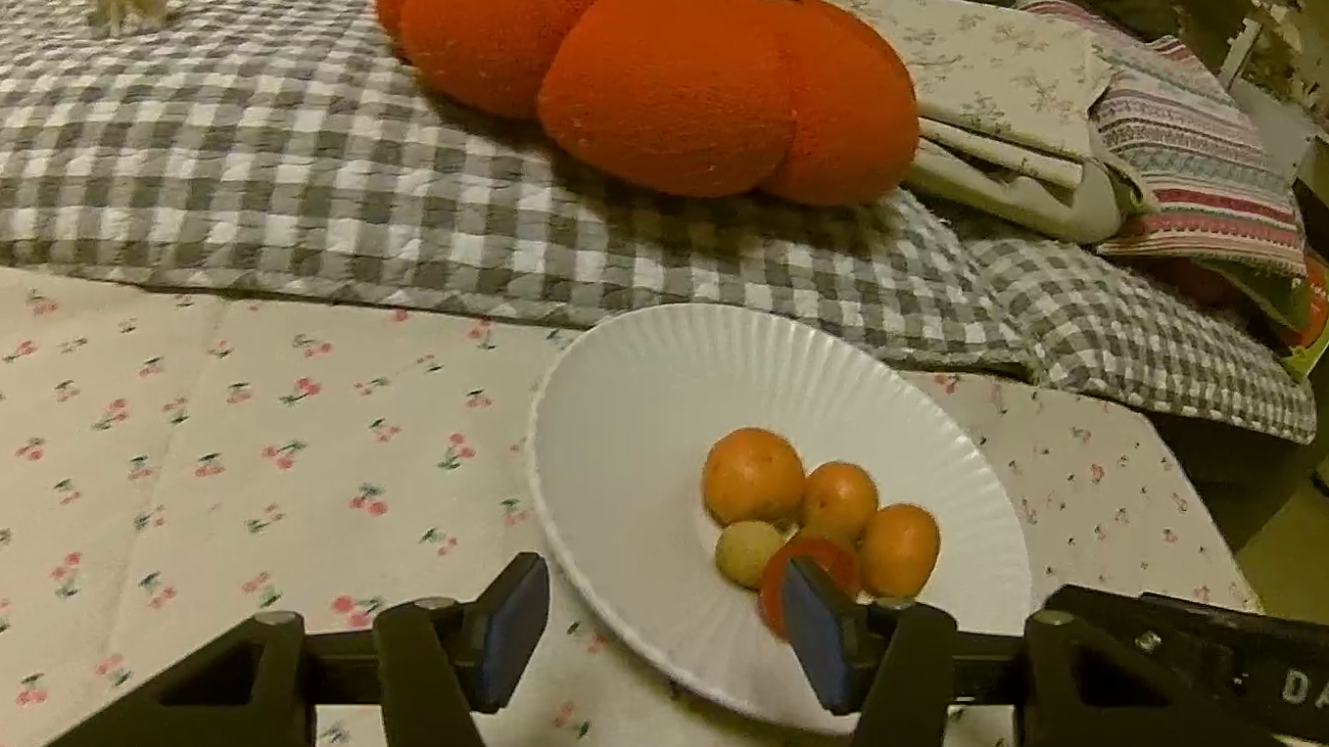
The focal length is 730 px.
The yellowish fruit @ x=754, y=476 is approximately 0.04 m in width.
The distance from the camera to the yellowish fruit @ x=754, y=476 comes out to 0.28 m.
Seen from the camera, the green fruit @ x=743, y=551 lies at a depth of 0.27 m.
